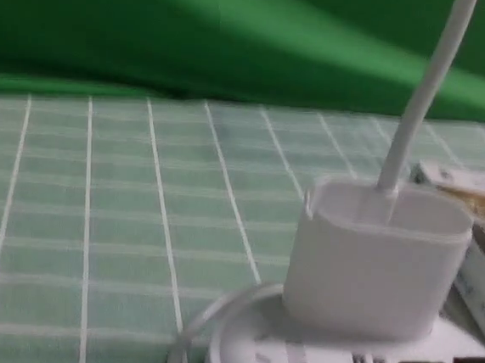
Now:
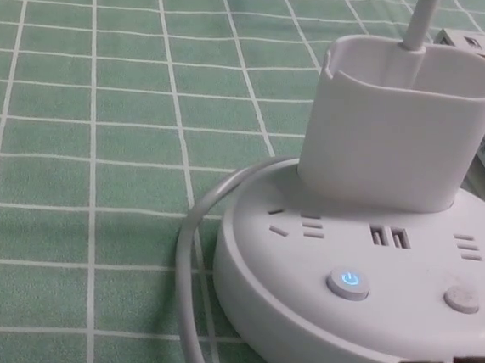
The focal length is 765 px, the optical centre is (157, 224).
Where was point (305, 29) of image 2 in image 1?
[289, 159]
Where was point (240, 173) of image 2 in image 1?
[227, 298]
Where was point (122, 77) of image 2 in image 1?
[115, 204]
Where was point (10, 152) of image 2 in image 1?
[5, 274]
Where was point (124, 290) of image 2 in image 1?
out of view
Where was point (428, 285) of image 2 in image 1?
out of view
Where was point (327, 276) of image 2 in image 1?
out of view
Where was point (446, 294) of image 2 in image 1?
out of view
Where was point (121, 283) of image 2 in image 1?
out of view
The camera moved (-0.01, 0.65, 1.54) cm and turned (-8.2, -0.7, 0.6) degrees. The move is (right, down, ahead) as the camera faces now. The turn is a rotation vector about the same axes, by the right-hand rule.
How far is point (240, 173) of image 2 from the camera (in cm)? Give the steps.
In image 1: (227, 298)
Lens distortion: small
With the camera's turn undone = (227, 298) rotated by (8.2, 0.7, -0.6) degrees = (236, 187)
Disparity in y = 187 - 173 = 14 px
Pixels from centre = 187 - 224 = -37 px
Depth = (focal length * move down - pixels from centre * move ahead) / disparity = (765 * 0.65 - (-37) * 1.54) / 14 = (497.25 - (-56.98)) / 14 = 554.23 / 14 = 39.6 cm
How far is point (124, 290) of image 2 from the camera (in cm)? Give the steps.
In image 1: out of view, so can't triangulate
Depth: about 32.2 cm
